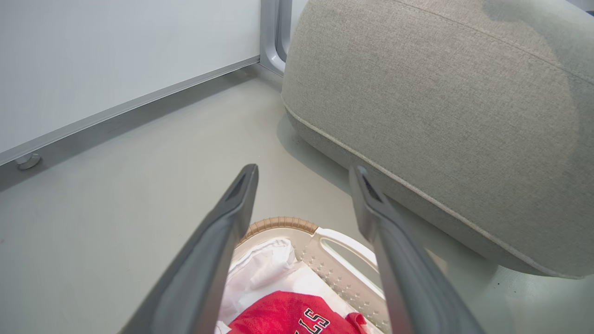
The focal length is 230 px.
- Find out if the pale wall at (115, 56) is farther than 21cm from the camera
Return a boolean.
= true
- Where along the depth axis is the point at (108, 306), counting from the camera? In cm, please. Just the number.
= 28.3
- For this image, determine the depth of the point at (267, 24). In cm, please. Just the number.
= 58.7
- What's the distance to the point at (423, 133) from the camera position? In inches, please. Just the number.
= 11.7
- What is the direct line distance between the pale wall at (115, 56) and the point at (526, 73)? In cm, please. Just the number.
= 57.9
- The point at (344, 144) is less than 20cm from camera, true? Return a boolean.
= false
